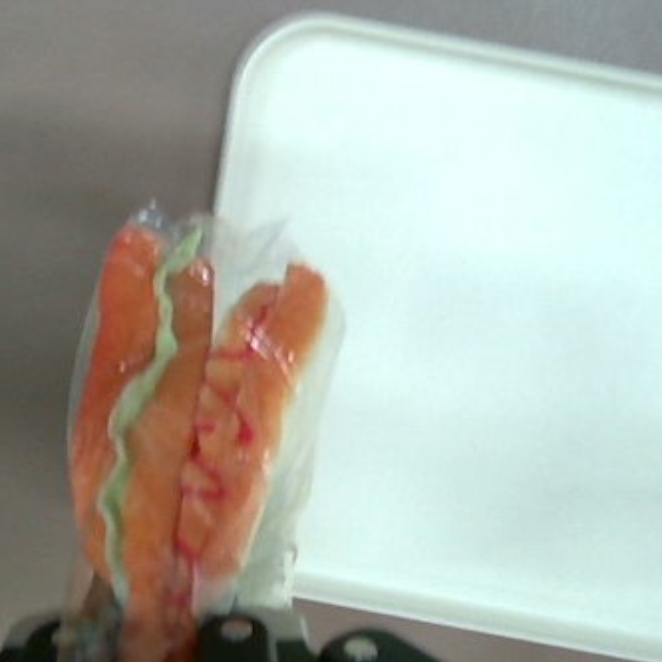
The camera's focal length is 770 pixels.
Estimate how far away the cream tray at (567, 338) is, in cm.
36.3
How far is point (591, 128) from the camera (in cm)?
31.6
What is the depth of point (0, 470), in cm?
38.5
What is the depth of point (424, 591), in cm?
38.0
